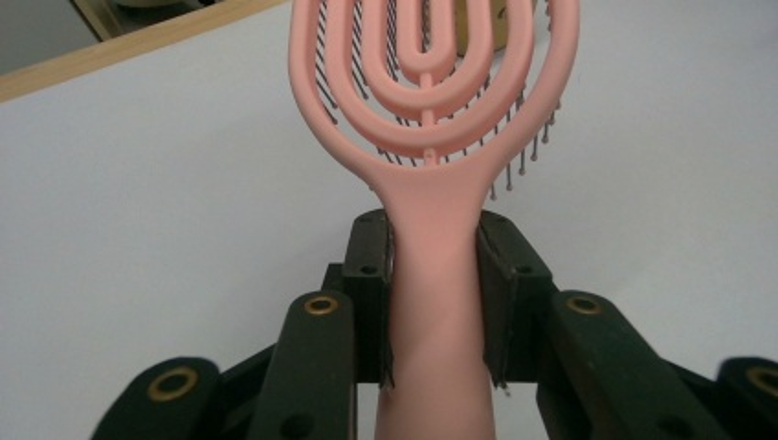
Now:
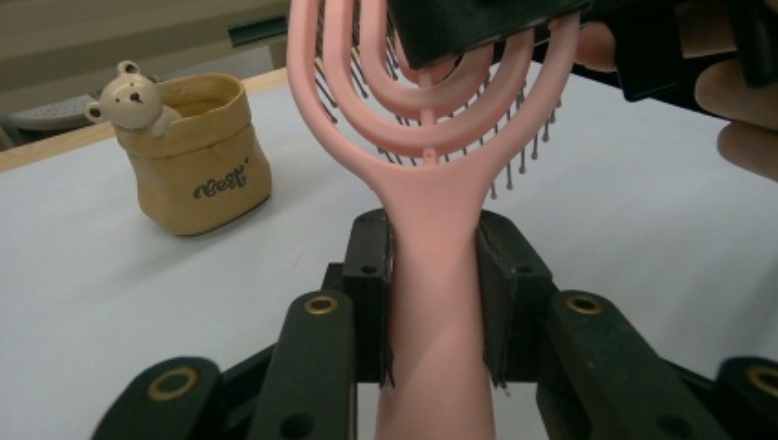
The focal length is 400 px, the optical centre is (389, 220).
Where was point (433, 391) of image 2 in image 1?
moved
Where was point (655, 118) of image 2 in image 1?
out of view
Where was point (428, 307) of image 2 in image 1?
moved
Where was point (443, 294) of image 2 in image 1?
moved
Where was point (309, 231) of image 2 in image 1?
[579, 57]
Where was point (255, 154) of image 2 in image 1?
out of view
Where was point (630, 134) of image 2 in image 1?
out of view
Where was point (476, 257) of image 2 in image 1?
on the gripper
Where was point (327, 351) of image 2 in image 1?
on the gripper
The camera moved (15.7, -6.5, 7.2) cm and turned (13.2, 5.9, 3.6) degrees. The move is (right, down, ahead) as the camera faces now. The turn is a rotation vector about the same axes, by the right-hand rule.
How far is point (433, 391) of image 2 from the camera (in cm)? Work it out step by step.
In image 1: it moved, so can't triangulate
Depth ~ 7.4 cm
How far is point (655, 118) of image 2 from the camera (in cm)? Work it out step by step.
In image 1: out of view, so can't triangulate
Depth ~ 34.8 cm
